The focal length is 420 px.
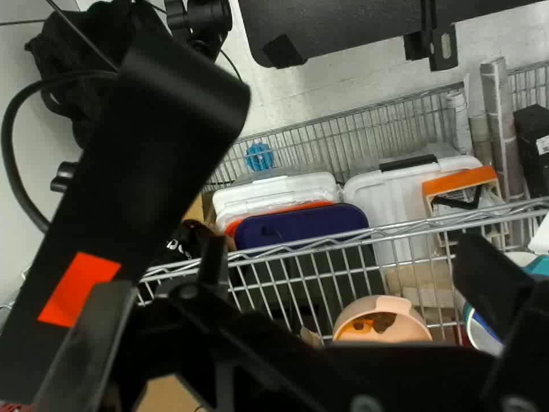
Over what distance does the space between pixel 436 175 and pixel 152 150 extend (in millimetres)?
866

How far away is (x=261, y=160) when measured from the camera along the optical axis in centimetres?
122.6

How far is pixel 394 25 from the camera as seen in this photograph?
0.37 m

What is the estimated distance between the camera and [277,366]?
0.263 ft

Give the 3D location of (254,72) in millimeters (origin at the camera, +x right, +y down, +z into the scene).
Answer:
(-55, -370, 1161)

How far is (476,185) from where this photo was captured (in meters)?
0.82

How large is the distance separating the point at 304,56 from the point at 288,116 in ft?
2.68

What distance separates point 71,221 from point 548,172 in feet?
3.26

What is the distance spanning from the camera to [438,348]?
96mm

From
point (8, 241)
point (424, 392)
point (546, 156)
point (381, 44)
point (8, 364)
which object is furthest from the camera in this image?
point (381, 44)

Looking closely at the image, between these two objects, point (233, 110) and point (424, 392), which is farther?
point (233, 110)

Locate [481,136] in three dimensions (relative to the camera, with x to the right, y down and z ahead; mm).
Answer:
(473, -159, 968)

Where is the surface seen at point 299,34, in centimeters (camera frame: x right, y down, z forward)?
(2.3, -15.7, 38.3)

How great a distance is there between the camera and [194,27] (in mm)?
336

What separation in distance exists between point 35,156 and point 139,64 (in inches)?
35.66

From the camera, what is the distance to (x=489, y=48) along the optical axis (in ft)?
3.40

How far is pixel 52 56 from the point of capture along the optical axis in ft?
2.81

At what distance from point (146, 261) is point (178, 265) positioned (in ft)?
1.59

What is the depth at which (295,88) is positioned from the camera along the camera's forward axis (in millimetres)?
1163

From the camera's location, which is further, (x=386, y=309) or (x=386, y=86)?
(x=386, y=86)

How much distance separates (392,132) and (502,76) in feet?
0.89

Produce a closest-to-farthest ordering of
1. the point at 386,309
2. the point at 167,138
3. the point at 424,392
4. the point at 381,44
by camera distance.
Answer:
the point at 424,392, the point at 167,138, the point at 386,309, the point at 381,44

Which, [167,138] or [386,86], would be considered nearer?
[167,138]
